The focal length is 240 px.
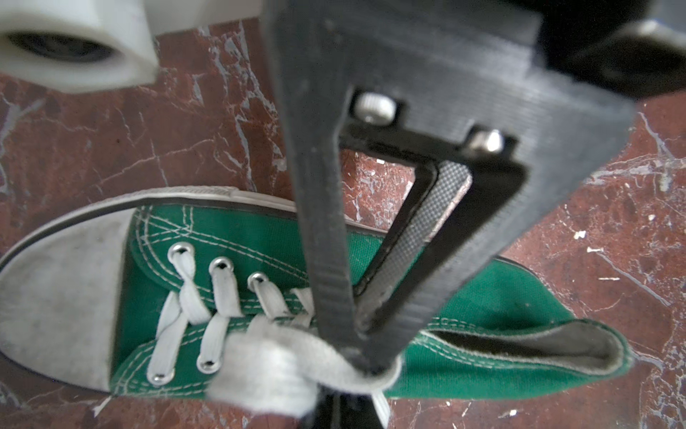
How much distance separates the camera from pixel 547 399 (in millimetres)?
159

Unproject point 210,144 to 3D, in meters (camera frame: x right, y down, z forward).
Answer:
(-0.074, -0.037, 0.137)

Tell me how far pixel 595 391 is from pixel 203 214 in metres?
0.265

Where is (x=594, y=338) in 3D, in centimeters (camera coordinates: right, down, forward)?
(10.0, 4.6, 9.5)

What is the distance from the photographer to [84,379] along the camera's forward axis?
0.311 feet

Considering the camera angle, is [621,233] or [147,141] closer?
[147,141]

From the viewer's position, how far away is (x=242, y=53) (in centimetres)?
13.8

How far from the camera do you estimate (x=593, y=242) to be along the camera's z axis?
6.35 inches

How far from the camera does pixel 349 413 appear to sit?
0.199ft

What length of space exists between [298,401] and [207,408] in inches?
4.39

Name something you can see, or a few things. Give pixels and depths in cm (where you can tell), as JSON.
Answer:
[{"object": "white laces", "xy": [282, 356]}, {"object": "open heel collar", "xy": [538, 345], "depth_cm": 10.4}, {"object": "shoe", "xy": [260, 237], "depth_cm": 11.2}]

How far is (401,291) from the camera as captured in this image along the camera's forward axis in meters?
0.062

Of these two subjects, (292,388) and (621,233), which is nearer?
(292,388)

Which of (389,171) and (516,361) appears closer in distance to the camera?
(516,361)

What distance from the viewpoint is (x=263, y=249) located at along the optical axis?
11.2cm

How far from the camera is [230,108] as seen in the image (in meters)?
0.138

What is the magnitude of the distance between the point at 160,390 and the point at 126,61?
111 mm

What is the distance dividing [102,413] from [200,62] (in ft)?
0.624
